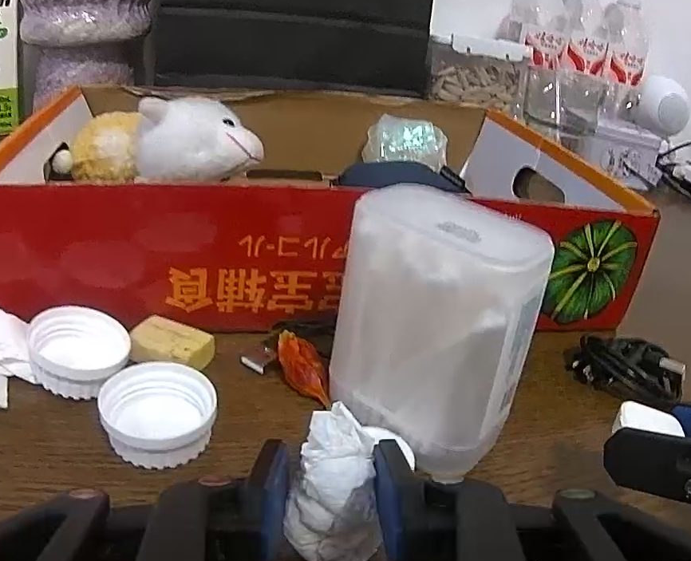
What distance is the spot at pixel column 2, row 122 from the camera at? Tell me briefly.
In camera coordinates, the spot at pixel column 2, row 122 has a depth of 52.6 centimetres.
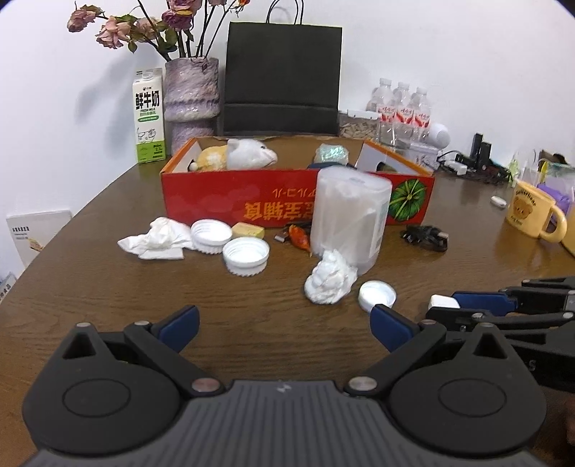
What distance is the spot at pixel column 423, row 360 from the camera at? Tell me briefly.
In camera coordinates, the spot at pixel column 423, row 360 has a depth of 7.2 centimetres.
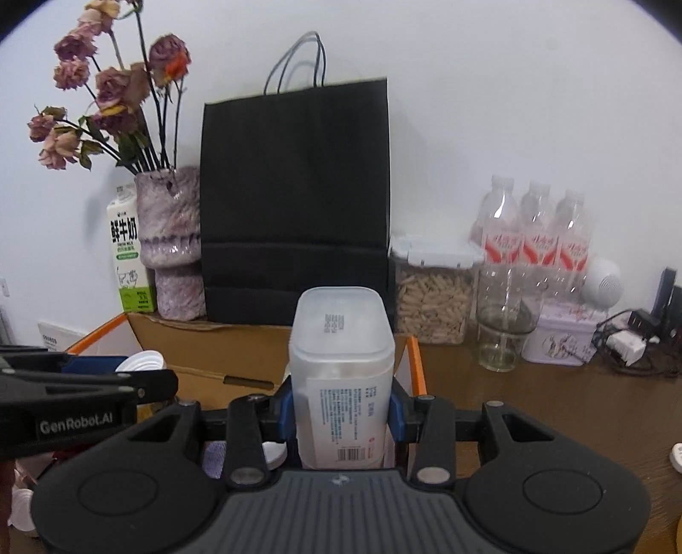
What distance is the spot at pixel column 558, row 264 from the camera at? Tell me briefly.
In camera coordinates, the spot at pixel column 558, row 264 has a depth of 37.8 centimetres.
